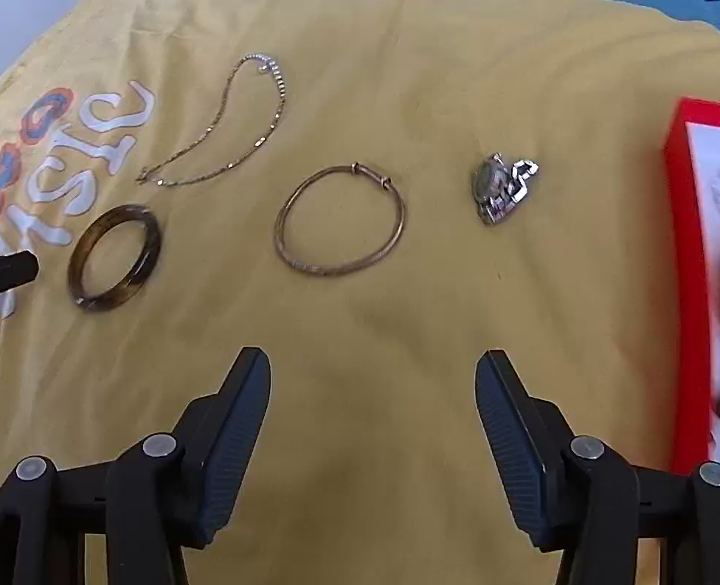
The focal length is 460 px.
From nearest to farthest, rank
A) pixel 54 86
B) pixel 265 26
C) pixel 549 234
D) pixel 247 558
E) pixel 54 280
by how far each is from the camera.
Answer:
pixel 247 558, pixel 549 234, pixel 54 280, pixel 265 26, pixel 54 86

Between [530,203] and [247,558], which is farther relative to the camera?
[530,203]

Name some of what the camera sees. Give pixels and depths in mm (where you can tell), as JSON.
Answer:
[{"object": "thin gold bangle", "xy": [340, 219]}, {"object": "chain necklace", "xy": [277, 80]}, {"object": "bedspread", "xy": [436, 71], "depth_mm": 264}, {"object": "dark brown bangle", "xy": [114, 267]}, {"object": "silver charm", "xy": [499, 189], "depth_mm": 217}, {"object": "red tray", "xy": [679, 211], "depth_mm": 173}]

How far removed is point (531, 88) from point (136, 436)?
29.2 cm

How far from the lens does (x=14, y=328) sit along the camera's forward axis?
0.246 metres

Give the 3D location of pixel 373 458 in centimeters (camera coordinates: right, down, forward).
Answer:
(0.5, 6.7, 17.5)

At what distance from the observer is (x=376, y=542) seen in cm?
15.8

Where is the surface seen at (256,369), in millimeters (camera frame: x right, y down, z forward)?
(-25, 19, 109)

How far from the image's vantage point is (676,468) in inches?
5.23

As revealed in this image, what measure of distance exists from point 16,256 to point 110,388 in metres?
0.096

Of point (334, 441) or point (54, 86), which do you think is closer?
point (334, 441)

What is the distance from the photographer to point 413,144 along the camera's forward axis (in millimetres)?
244

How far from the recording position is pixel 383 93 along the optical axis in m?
0.266

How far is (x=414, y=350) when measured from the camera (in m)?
0.192

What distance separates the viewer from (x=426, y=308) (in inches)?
7.88

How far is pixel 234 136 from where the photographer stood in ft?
0.939

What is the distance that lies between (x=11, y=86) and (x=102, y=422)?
631mm

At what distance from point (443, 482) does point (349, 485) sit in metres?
0.037
